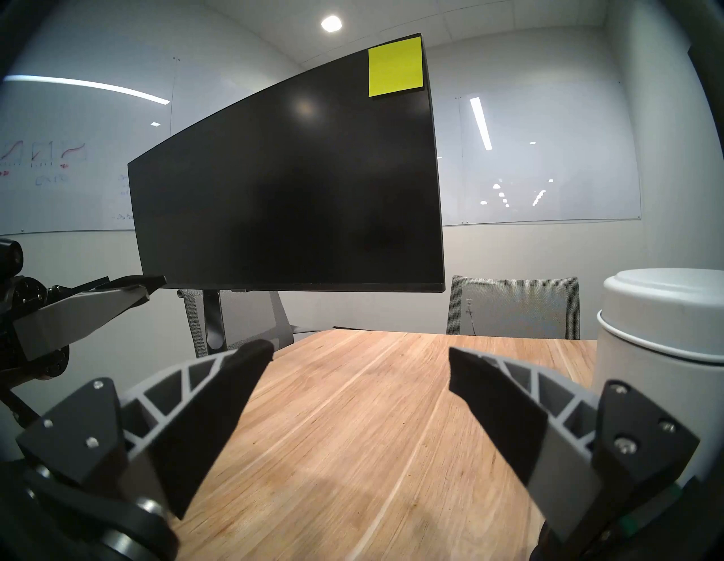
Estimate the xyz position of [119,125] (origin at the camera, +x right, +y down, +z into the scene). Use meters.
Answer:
(-1.415, -0.886, 1.336)

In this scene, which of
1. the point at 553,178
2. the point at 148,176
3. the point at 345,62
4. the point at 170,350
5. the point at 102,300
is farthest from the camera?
the point at 553,178

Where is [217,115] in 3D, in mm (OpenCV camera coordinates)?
(-270, -308, 486)

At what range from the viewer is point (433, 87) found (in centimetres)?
258.6

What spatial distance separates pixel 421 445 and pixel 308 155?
475mm

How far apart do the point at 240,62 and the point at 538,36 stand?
2.73m

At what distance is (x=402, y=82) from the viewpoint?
0.34 metres

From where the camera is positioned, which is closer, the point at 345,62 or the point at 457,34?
the point at 345,62

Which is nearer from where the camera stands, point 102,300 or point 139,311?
point 102,300

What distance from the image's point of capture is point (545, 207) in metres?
2.22

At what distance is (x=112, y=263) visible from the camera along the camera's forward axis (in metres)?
1.36

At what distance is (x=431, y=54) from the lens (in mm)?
2545

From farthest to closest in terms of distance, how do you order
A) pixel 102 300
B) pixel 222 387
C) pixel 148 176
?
pixel 148 176 → pixel 102 300 → pixel 222 387

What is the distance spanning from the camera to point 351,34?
236.7cm

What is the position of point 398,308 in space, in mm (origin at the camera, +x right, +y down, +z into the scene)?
(429, 359, 2936)

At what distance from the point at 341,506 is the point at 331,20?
10.408 ft

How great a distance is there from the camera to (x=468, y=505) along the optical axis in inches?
10.58

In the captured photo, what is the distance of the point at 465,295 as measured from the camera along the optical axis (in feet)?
3.46

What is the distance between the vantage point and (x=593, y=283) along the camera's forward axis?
2074 mm

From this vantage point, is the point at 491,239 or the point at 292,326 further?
the point at 491,239

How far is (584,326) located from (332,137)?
2736 mm

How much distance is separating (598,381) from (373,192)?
336mm

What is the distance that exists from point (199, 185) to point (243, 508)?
1.848 ft
